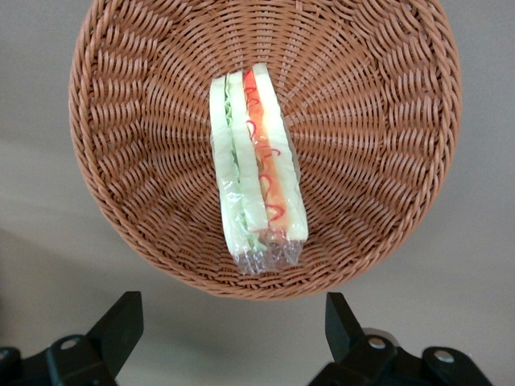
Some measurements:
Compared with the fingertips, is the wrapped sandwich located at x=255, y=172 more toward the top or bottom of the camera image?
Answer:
top
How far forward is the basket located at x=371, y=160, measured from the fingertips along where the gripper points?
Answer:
12.5 centimeters
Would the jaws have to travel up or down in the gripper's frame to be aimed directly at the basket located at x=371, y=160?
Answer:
up
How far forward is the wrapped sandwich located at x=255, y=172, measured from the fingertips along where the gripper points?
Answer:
4.0 centimeters
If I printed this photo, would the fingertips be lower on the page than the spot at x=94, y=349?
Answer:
no
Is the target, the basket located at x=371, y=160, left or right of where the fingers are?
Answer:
right
